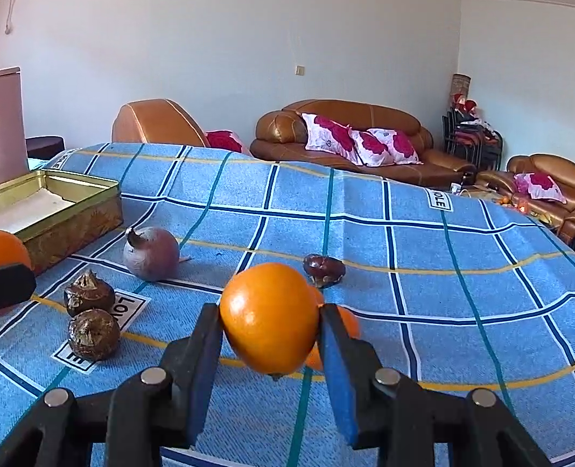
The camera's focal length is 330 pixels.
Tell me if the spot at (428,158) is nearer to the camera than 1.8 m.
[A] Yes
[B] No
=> B
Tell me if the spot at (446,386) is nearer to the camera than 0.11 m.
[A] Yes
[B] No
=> B
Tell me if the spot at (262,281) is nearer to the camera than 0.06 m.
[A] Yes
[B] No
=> B
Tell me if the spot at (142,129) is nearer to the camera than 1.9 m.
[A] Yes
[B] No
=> A
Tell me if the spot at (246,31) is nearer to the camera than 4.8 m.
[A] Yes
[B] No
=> A
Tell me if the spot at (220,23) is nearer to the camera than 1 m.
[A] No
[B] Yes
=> A
